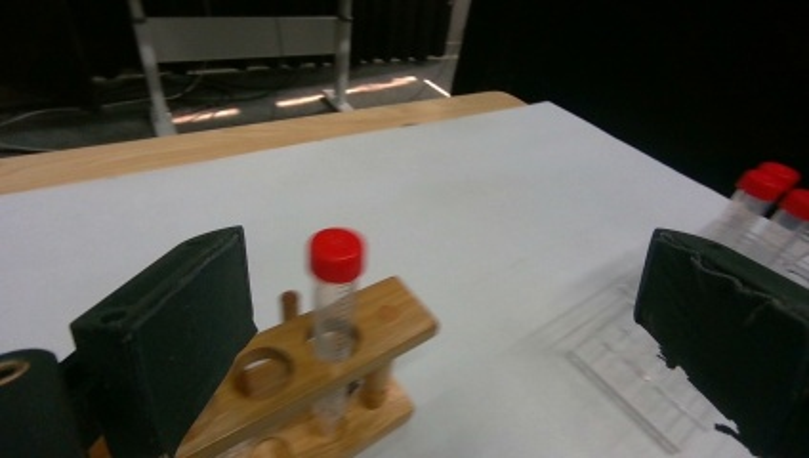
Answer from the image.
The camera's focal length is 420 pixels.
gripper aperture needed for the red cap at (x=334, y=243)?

roughly 18 millimetres

